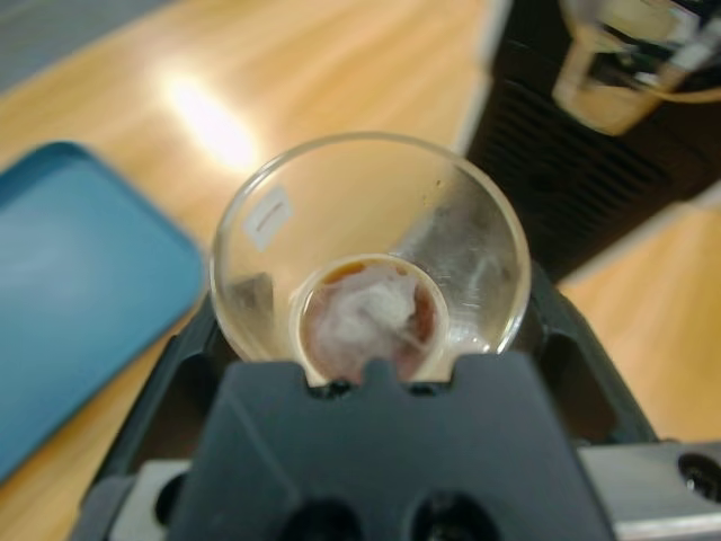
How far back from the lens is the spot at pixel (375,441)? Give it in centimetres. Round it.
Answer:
5 centimetres
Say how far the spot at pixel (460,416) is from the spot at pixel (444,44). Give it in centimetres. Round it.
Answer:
36 centimetres
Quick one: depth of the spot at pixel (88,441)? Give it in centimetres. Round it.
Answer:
18 centimetres
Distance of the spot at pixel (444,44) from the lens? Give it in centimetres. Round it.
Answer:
31 centimetres
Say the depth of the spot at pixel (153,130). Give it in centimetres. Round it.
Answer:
25 centimetres
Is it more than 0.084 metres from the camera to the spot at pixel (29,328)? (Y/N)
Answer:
Y
